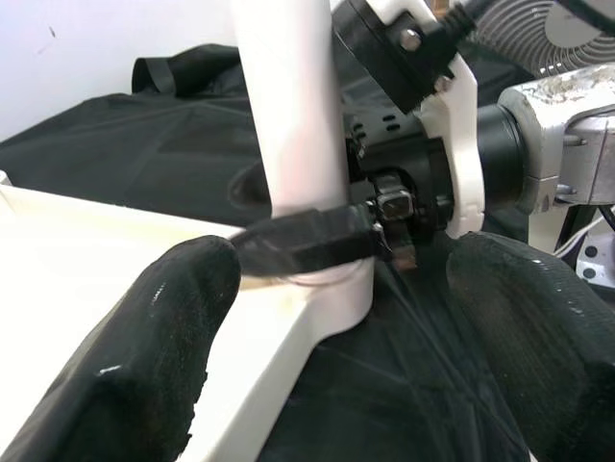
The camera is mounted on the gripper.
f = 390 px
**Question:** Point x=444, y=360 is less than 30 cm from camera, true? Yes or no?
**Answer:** Yes

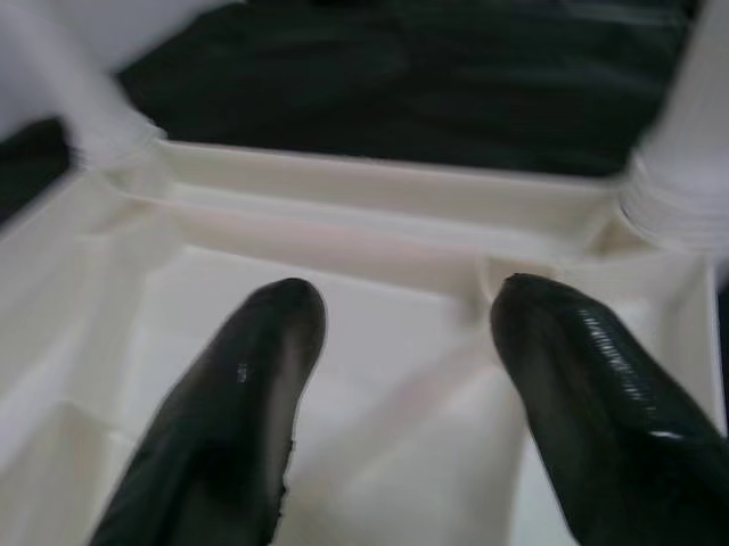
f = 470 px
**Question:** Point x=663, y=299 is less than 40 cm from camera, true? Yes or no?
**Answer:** Yes

